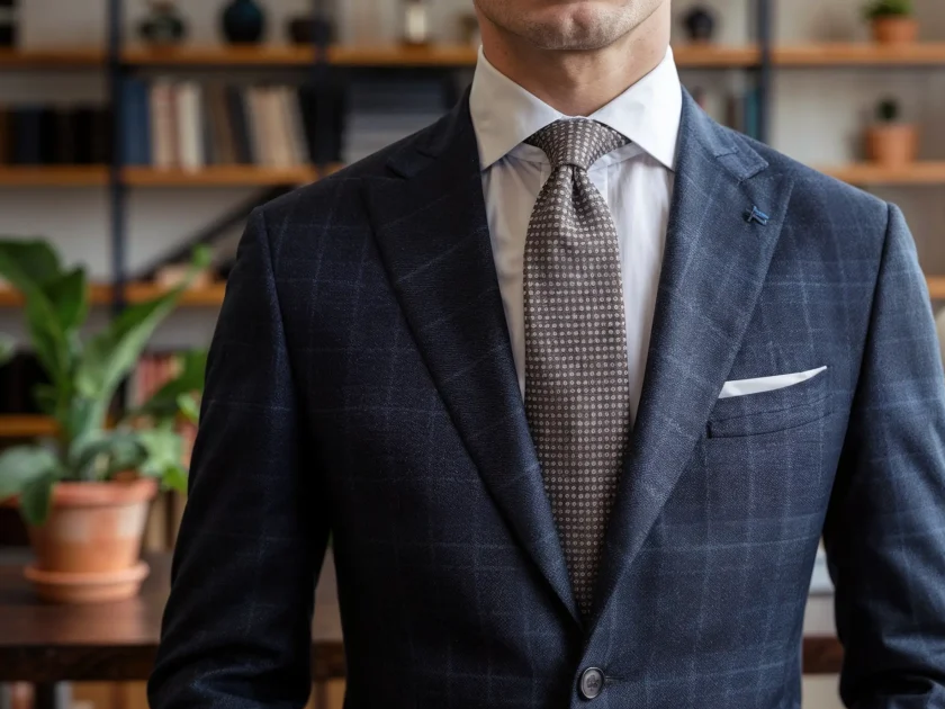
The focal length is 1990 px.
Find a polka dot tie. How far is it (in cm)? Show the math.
Position in the image: (576, 343)
Endpoints: (569, 123), (583, 613)
Size in the image = sqrt((583 - 569)^2 + (613 - 123)^2) = 490 px
Real size ≈ 36.5 cm
Depth = focal length * real size / size in the image = 1990 * 36.5 / 490 = 148.2 cm
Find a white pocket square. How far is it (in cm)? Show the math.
Position in the image: (767, 383)
Endpoints: (720, 392), (827, 368)
Size in the image = sqrt((827 - 720)^2 + (392 - 368)^2) = 110 px
Real size ≈ 8.2 cm
Depth = focal length * real size / size in the image = 1990 * 8.2 / 110 = 148.3 cm
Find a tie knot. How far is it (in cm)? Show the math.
Position in the image: (576, 142)
Endpoints: (525, 142), (628, 141)
Size in the image = sqrt((628 - 525)^2 + (142 - 141)^2) = 103 px
Real size ≈ 7.9 cm
Depth = focal length * real size / size in the image = 1990 * 7.9 / 103 = 152.6 cm
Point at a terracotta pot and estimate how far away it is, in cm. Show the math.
Position in the image: (91, 541)
Endpoints: (50, 601), (138, 478)
Size in the image = sqrt((138 - 50)^2 + (601 - 478)^2) = 151 px
Real size ≈ 17.3 cm
Depth = focal length * real size / size in the image = 1990 * 17.3 / 151 = 228.0 cm
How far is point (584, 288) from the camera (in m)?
1.492
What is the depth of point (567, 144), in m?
1.523
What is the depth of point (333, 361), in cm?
148.1
